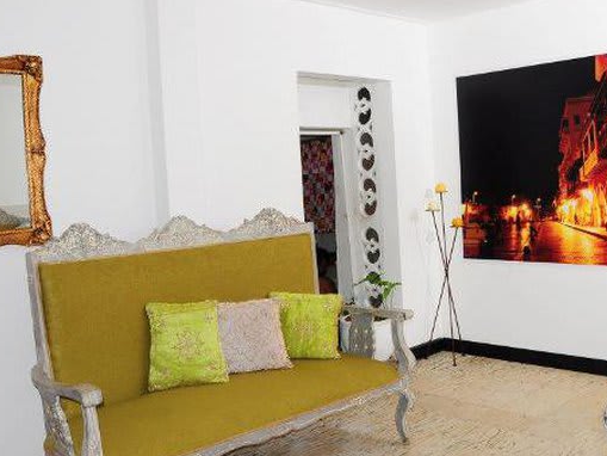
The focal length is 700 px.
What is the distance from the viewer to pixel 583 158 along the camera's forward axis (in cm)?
486

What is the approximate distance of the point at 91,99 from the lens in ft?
12.2

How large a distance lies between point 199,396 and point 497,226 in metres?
3.05

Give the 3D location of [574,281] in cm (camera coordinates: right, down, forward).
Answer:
(192, 37, 501)

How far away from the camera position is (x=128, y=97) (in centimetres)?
388

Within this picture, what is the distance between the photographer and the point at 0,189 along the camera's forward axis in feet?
11.2

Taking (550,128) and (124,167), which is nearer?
(124,167)

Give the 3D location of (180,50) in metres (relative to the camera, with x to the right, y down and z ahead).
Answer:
(-0.69, -1.00, 3.94)

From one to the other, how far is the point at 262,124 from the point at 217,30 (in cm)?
65

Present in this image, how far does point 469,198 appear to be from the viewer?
5.51 m

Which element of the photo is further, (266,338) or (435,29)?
(435,29)

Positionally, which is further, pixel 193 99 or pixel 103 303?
pixel 193 99

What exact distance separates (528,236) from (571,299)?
1.74 ft

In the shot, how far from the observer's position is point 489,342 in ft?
18.2

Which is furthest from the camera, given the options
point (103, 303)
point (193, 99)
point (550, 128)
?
point (550, 128)

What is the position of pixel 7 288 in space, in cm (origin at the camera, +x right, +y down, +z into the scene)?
(-145, 30, 347)

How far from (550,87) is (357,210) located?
68.7 inches

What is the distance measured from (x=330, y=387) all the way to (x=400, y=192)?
2409 mm

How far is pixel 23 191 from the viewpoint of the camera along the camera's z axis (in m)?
3.49

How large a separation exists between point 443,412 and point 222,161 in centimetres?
203

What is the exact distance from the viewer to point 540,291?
5.20 meters

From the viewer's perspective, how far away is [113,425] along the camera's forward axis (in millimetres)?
2855

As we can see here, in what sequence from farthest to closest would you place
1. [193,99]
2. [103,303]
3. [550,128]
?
1. [550,128]
2. [193,99]
3. [103,303]
